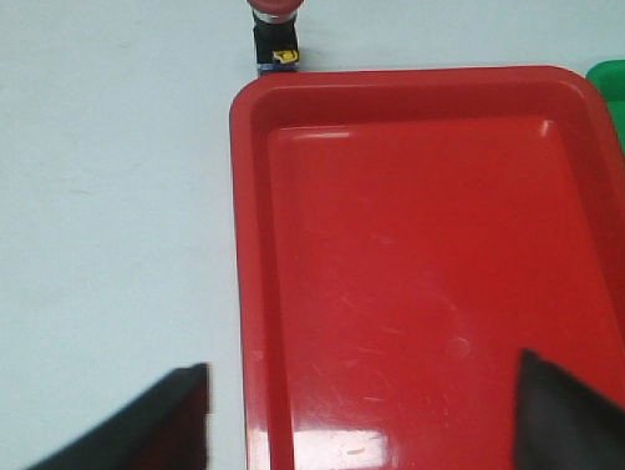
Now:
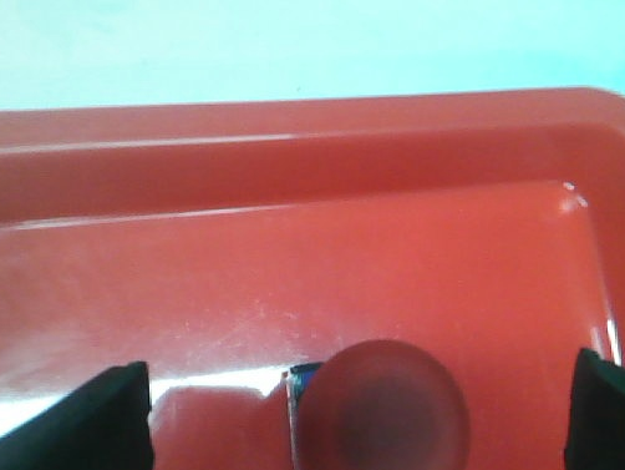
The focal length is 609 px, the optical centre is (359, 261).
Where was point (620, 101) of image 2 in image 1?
[563, 67]
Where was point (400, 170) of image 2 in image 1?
[456, 102]
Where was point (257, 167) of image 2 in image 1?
[390, 98]
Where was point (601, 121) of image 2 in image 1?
[554, 76]
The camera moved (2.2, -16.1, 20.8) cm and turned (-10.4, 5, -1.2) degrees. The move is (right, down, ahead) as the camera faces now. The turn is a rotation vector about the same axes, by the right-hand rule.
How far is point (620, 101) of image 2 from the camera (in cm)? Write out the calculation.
Same point in image 1: (563, 67)
Lens distortion: small
With the camera's turn undone = (563, 67) rotated by (10.4, -5, 1.2) degrees = (524, -52)
Shift in y = -52 − 101 = -153 px
Pixels from centre = -52 − 261 = -313 px
Depth = (focal length × move down − pixels from centre × move ahead) / shift = (609 × (-16.1) − (-313) × 20.8) / (-153) = (-9804.9 − (-6510.4)) / (-153) = -3294.5 / (-153) = 21.5 cm
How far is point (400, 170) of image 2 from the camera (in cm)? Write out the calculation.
Same point in image 1: (456, 102)
Lens distortion: small
With the camera's turn undone = (456, 102) rotated by (10.4, -5, 1.2) degrees = (411, -19)
Shift in y = -19 − 170 = -189 px
Pixels from centre = -19 − 261 = -280 px
Depth = (focal length × move down − pixels from centre × move ahead) / shift = (609 × (-16.1) − (-280) × 20.8) / (-189) = (-9804.9 − (-5824)) / (-189) = -3980.9 / (-189) = 21.1 cm
